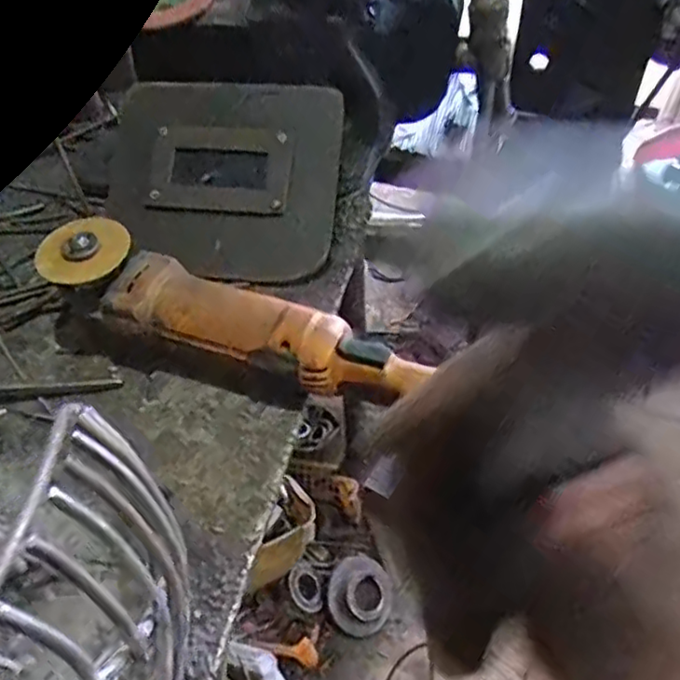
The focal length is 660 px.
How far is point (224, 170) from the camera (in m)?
0.599
